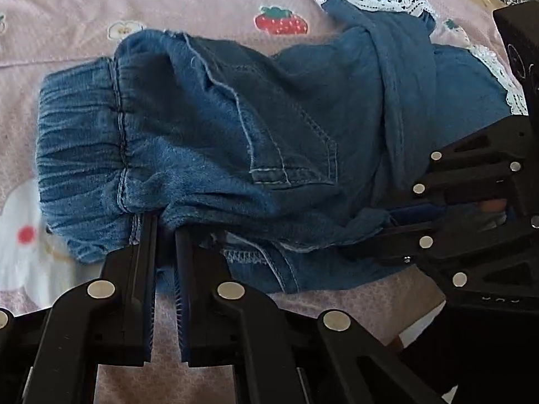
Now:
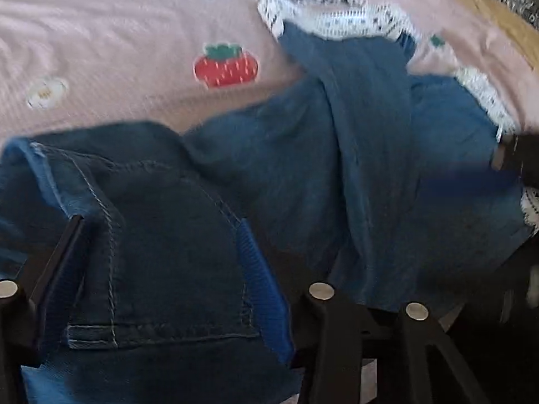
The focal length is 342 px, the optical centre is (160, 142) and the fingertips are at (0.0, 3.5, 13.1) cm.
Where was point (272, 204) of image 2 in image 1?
[345, 112]
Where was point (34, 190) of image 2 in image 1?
[170, 71]
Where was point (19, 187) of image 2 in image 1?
[155, 67]
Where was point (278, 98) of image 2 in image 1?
[338, 39]
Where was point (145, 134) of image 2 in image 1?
[240, 50]
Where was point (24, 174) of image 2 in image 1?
[158, 57]
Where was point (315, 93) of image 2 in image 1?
[365, 40]
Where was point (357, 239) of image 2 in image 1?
[394, 157]
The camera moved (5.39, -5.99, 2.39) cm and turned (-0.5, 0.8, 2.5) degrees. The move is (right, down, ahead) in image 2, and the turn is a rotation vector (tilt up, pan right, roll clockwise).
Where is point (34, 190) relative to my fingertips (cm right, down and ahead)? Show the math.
Same point in image 1: (170, 71)
Lens distortion: small
With the camera's turn undone = (170, 71) rotated by (0.5, -0.8, -2.5) degrees = (162, 68)
Disparity in x = 162 - 34 = 128 px
Pixels from centre = 162 - 160 = 2 px
Depth = (focal length * move right - pixels from centre * move ahead) / disparity = (342 * 5.39 - 2 * 2.39) / 128 = (1843.38 - 4.78) / 128 = 1838.6 / 128 = 14.4 cm
Right of the camera: about -5.6 cm
Down from the camera: about 2.1 cm
Offset = (right, down, depth) - fingertips = (-5.6, 2.1, 14.4) - (0.0, 3.5, 13.1) = (-5.6, -1.4, 1.3) cm
If I closed now, would that point be between the fingertips? no
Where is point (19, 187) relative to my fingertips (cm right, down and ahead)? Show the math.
Same point in image 1: (155, 67)
Lens distortion: small
With the camera's turn undone = (155, 67) rotated by (0.5, -0.8, -2.5) degrees = (147, 64)
Disparity in x = 147 - 19 = 128 px
Pixels from centre = 147 - 160 = -13 px
Depth = (focal length * move right - pixels from centre * move ahead) / disparity = (342 * 5.39 - (-13) * 2.39) / 128 = (1843.38 - (-31.07)) / 128 = 1874.45 / 128 = 14.6 cm
Right of the camera: about -6.5 cm
Down from the camera: about 2.0 cm
Offset = (right, down, depth) - fingertips = (-6.5, 2.0, 14.6) - (0.0, 3.5, 13.1) = (-6.5, -1.5, 1.5) cm
If I closed now, would that point be between the fingertips? no
